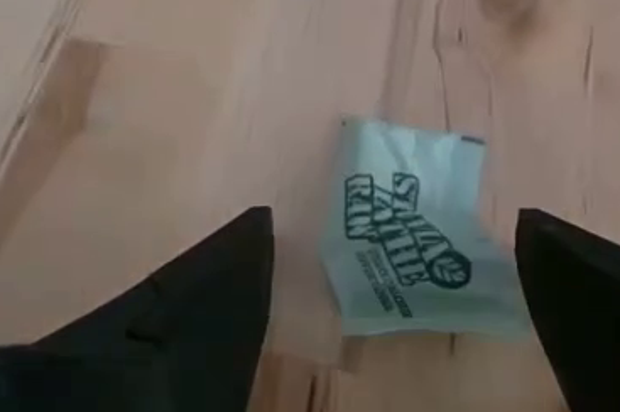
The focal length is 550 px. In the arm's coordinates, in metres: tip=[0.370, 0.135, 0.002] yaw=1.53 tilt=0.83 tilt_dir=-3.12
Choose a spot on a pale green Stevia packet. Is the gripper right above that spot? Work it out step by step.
Pale green Stevia packet: at (421, 274)
Going straight down, the gripper lands at: (402, 244)
Gap right in the image ~ 0.004 m
Gap up in the image ~ -0.007 m
Image right, in the arm's axes = (cos(yaw), sin(yaw)) = (cos(1.53), sin(1.53)) = (0.041, 0.999)
Image up, in the arm's axes = (-sin(yaw), cos(yaw)) = (-0.999, 0.041)
Move = gap right * image right + gap up * image up = 0.004 * (0.041, 0.999) + (-0.007) * (-0.999, 0.041) = (0.007, 0.004) m
New position = tip + move = (0.370, 0.135) + (0.007, 0.004) = (0.377, 0.139) m
Length of the move = sqrt(0.007**2 + 0.004**2) = 0.008 m
Lined up (within 0.02 m)? 0.008 < 0.02, so yes
